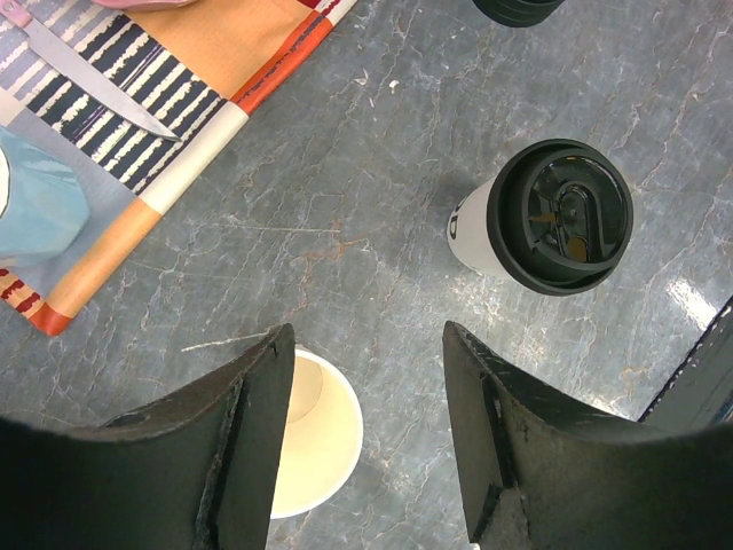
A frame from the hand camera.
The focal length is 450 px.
**Give the 3D distance separating the lidded cup seen at (550, 218) and the light blue mug seen at (34, 195). Answer in cm.**
~26.5 cm

**How far is pixel (615, 28) located from the knife seen at (92, 80)? Answer in cm.**
~41.8 cm

**Can you tell how far the lidded cup seen at (550, 218) is from the camera? Answer in cm.**
~24.0 cm

**In this image, which is closer: pixel (567, 18) or the light blue mug seen at (34, 195)?**
The light blue mug seen at (34, 195)

**Please tell me whether the knife seen at (92, 80) or pixel (540, 368) is farther from the camera.**
Pixel (540, 368)

**Find the depth of pixel (698, 353). Answer in cm.**
~40.4 cm

**How far does the camera sit from pixel (615, 28)? Answer in cm.**
~38.4 cm

**Please tell me the depth of pixel (451, 380) as seen from the camera. Answer in cm.**
~13.1 cm

